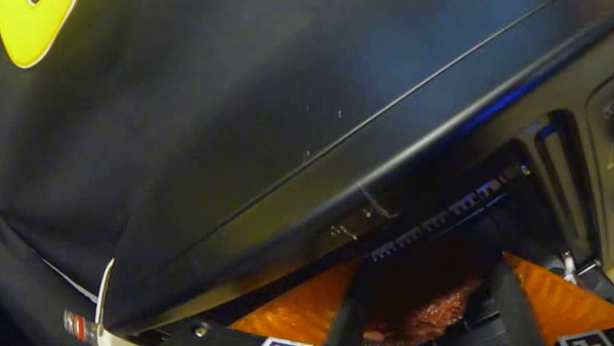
From where the picture was taken, the surface at x=277, y=248 is about 3.2 inches away.
From the lens, the surface at x=586, y=154 is about 2.4 inches away.
For the surface at x=588, y=119 versus the surface at x=293, y=301, closer to the camera is the surface at x=588, y=119.
Relative to the camera, the surface at x=289, y=23 sits at a depth of 13.5 inches.
The distance from the camera to the surface at x=512, y=264 is 4.3 inches.
Seen from the camera, the surface at x=311, y=320 lies at a depth of 4.0 inches.
